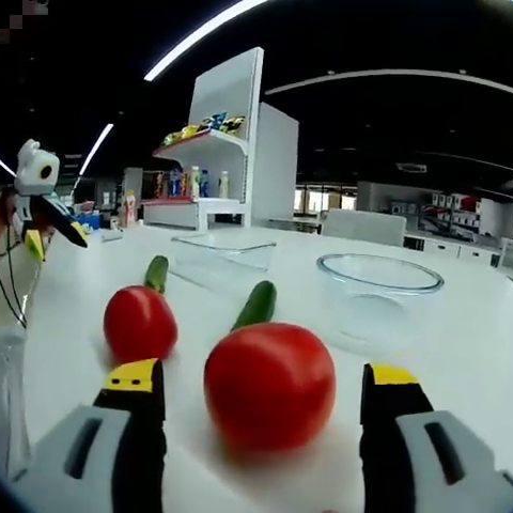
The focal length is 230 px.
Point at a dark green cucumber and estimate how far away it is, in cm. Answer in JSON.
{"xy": [259, 309], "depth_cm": 21.7}
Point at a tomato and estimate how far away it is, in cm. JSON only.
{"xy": [268, 376], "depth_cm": 8.6}
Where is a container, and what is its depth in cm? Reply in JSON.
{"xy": [394, 315], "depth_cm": 26.2}
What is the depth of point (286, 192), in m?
3.503
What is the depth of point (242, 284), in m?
0.367
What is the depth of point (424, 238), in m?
1.892
